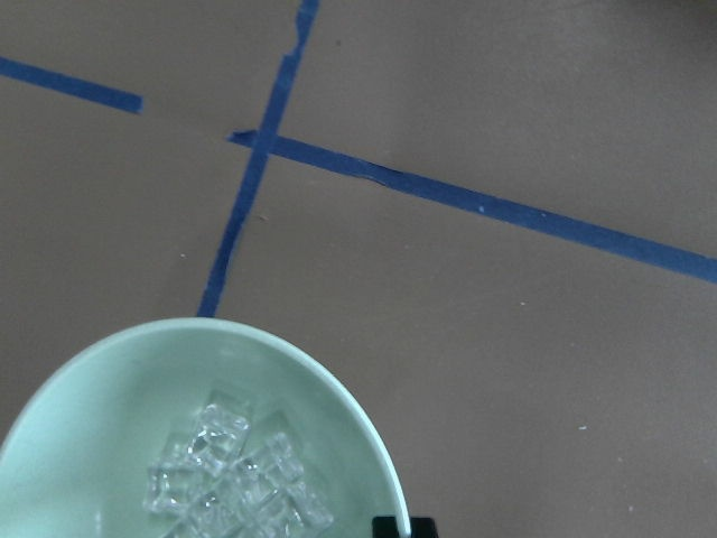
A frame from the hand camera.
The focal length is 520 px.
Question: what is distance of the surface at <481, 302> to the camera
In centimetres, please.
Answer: 24.2 centimetres.

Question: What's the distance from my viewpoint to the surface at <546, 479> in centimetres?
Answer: 23.5 centimetres.

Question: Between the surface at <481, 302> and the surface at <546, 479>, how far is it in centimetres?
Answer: 8.5 centimetres.

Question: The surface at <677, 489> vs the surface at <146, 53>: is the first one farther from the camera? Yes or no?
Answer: No.

